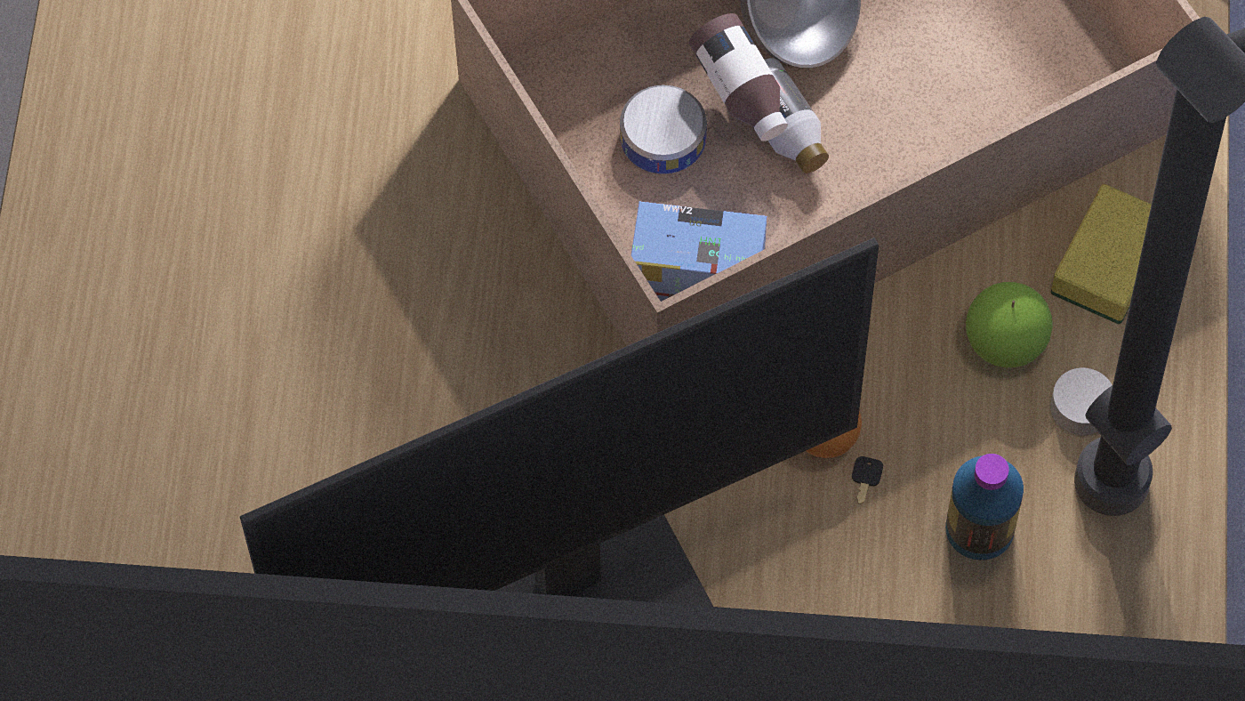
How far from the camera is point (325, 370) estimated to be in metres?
3.342

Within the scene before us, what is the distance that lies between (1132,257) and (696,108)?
44.7 cm

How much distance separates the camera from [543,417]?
2.845 metres

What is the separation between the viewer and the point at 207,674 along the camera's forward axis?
289.1 centimetres

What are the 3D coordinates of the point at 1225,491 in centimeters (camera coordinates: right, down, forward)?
(56.4, 13.2, 327.7)

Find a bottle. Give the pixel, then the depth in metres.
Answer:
[983, 507], 3.160 metres

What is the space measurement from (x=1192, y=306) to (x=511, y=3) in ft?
2.359

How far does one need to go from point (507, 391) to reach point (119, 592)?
0.668 m

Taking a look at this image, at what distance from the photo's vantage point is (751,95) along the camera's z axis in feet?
11.023

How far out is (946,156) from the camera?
3.437 m

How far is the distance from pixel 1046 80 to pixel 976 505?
1.719 ft

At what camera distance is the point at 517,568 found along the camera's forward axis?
10.124 ft

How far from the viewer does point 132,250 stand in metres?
3.402

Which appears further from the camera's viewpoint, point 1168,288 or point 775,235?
point 775,235

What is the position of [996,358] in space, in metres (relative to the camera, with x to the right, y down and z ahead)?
(0.352, 0.008, 3.294)

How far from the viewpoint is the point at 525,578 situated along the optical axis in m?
3.233

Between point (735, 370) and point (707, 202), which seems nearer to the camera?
point (735, 370)

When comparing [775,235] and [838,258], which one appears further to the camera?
[775,235]
